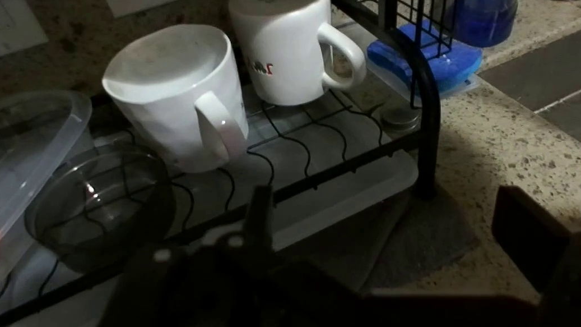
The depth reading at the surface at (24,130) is 44cm.
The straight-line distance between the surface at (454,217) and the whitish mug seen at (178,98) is 26cm.
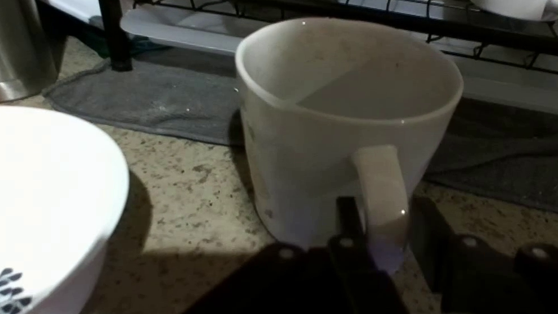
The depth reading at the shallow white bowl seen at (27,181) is 22cm.
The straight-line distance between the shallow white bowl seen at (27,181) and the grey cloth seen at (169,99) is 13cm.
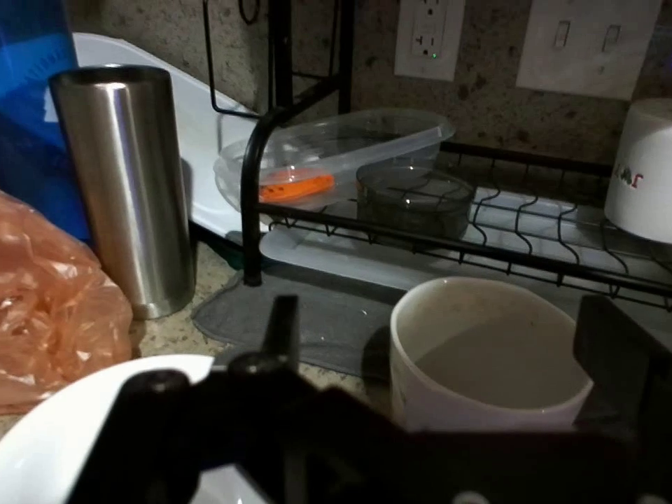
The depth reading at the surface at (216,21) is 64cm.
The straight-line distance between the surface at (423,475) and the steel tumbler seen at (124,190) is 35cm.
